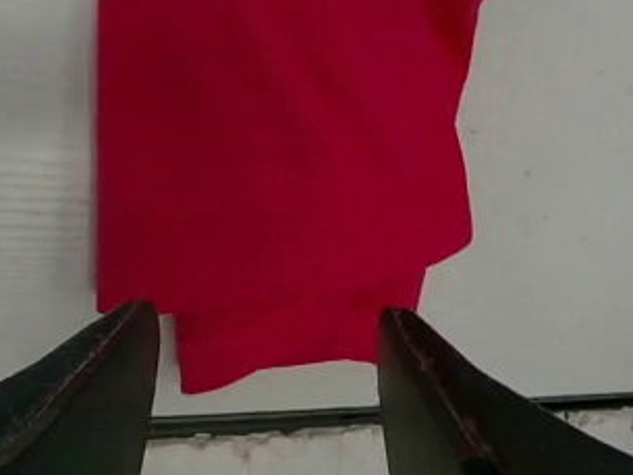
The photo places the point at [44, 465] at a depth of 0.08 meters.
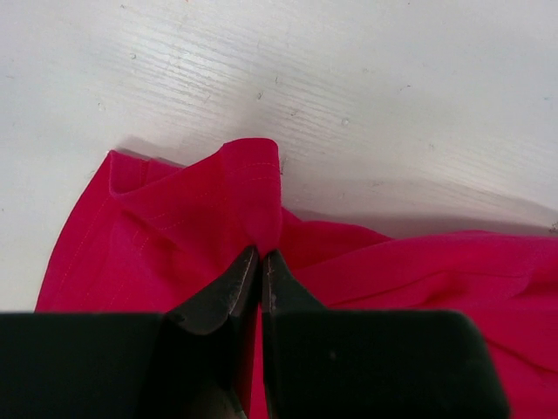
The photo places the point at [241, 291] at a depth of 0.09 meters.
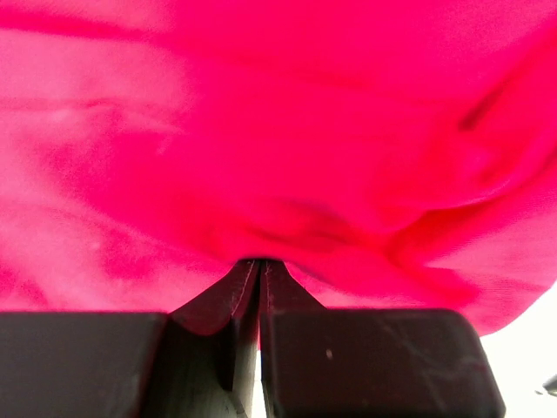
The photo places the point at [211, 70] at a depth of 0.11 meters.
